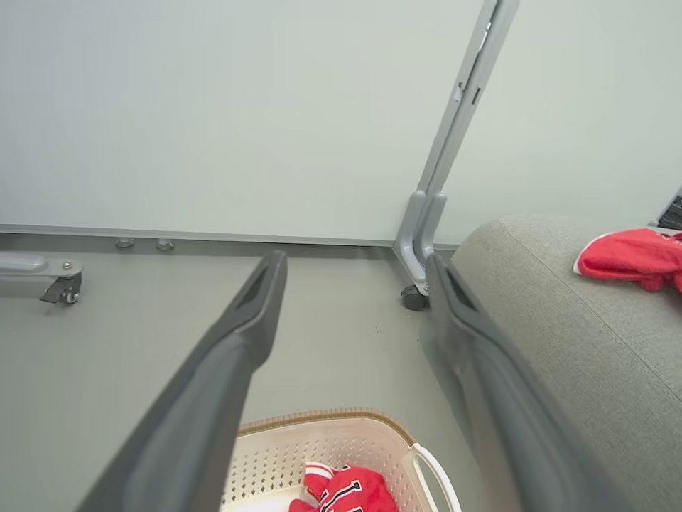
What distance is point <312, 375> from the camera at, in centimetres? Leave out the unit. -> 65
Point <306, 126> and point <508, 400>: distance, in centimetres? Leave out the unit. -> 71
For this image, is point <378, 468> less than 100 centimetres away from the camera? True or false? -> True
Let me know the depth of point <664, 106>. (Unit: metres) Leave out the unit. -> 0.91
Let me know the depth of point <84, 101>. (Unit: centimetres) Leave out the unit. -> 58
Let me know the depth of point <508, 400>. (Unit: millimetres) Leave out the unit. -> 65
